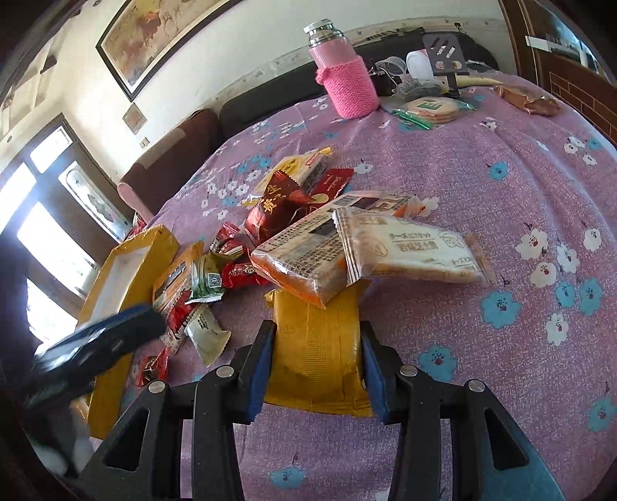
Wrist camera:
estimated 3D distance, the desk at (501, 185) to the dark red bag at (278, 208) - 19.1 cm
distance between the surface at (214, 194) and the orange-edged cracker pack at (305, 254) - 30.9 cm
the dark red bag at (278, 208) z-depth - 18.9 cm
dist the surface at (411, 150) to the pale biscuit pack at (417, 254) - 16.6 cm
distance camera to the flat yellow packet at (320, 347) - 10.0 cm
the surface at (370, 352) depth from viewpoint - 9.2 cm
